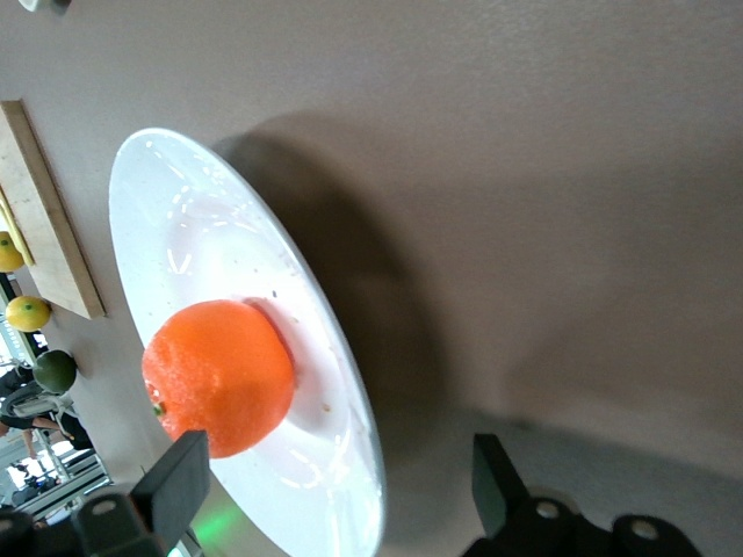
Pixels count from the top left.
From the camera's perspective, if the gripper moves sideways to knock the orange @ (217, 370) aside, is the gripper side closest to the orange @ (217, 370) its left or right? Left.
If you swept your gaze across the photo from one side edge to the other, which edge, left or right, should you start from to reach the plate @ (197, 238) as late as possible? Right.
